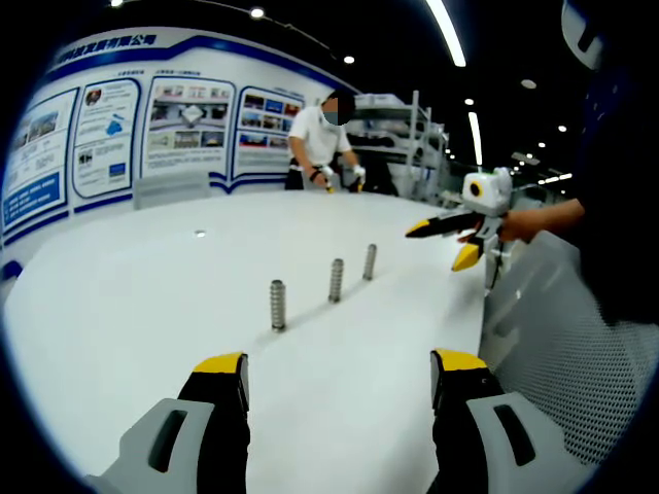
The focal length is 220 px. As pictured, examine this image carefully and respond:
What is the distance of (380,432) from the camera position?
122 millimetres

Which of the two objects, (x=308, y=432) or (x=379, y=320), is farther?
(x=379, y=320)

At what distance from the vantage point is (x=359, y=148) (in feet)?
7.453

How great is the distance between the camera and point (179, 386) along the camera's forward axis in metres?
0.126

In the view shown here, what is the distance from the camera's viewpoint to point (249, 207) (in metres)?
0.792

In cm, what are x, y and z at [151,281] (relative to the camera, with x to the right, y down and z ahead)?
(-28.9, 4.5, 25.2)

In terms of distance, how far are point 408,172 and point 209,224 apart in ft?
7.021

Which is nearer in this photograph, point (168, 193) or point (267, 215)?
point (267, 215)

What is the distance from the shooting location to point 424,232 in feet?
1.128

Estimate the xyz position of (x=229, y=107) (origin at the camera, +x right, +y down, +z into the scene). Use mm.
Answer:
(-1116, -1528, 1722)

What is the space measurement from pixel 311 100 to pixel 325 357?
320.6 cm

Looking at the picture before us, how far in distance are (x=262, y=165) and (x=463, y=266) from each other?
8.445ft

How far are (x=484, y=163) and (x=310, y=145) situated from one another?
165.11 inches

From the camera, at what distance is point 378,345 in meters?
0.218

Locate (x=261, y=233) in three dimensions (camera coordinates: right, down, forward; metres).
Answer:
(-0.184, -0.049, 0.519)

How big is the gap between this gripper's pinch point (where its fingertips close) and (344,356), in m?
0.095

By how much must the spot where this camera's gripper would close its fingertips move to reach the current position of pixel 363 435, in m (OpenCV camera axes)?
(0.018, 0.078, 0.004)

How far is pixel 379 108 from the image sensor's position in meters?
2.163

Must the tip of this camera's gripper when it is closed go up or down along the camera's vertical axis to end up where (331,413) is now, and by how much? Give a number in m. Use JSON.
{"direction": "down", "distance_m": 0.068}

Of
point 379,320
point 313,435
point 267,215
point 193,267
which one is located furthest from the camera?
point 267,215

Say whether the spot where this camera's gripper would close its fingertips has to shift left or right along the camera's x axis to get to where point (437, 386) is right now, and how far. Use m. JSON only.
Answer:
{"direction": "right", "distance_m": 0.044}

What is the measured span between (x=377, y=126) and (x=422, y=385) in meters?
3.594

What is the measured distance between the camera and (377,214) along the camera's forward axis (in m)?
0.910

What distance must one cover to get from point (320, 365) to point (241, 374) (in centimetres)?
11.5

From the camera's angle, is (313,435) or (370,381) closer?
(313,435)

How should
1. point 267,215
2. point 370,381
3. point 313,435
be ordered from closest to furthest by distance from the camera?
point 313,435, point 370,381, point 267,215

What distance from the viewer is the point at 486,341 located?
0.247 m
